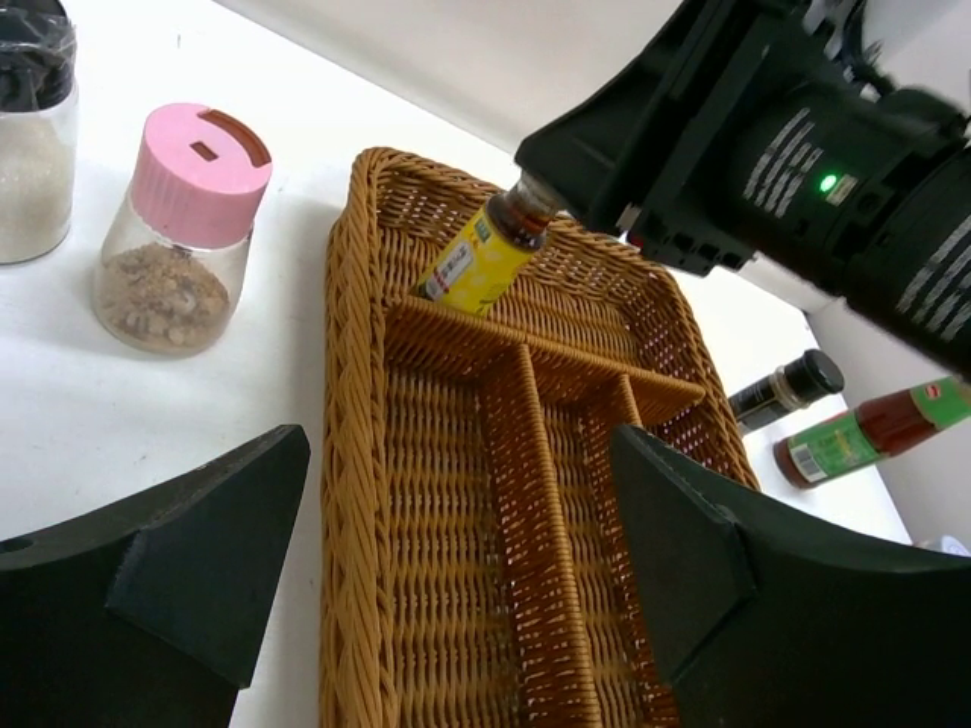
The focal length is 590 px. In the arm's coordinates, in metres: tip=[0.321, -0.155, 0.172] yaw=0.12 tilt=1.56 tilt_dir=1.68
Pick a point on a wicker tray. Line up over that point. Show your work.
Wicker tray: at (352, 455)
Spot straight below the gripper: (262, 600)
Gap right in the picture ≈ 0.008 m
Gap up in the picture ≈ 0.044 m
Picture right, in the arm's axes = (cos(yaw), sin(yaw)) = (cos(0.12), sin(0.12)) = (0.993, 0.120)
Picture up, in the arm's axes = (-sin(yaw), cos(yaw)) = (-0.120, 0.993)
Move = gap right · picture right + gap up · picture up = 0.008 · (0.993, 0.120) + 0.044 · (-0.120, 0.993) = (0.003, 0.045) m
Target = tip + move = (0.321, -0.155) + (0.003, 0.045) = (0.324, -0.110) m
Length of the move = √(0.003² + 0.045²) = 0.045 m
Lined up already (within 0.02 m)? 0.045 ≥ 0.02, so no
